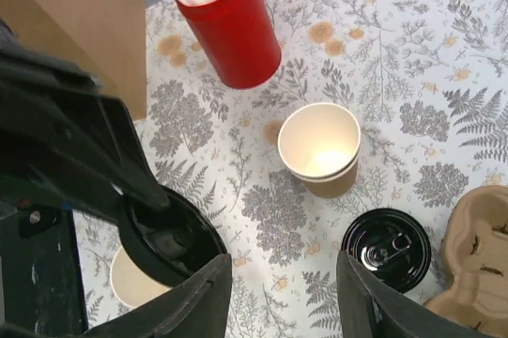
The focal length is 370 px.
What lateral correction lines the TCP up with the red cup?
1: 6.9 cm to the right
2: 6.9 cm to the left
2

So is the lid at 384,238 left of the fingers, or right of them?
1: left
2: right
2

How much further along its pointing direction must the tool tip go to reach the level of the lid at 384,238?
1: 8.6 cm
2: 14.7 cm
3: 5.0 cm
2

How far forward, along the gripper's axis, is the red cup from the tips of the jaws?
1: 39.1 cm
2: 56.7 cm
1

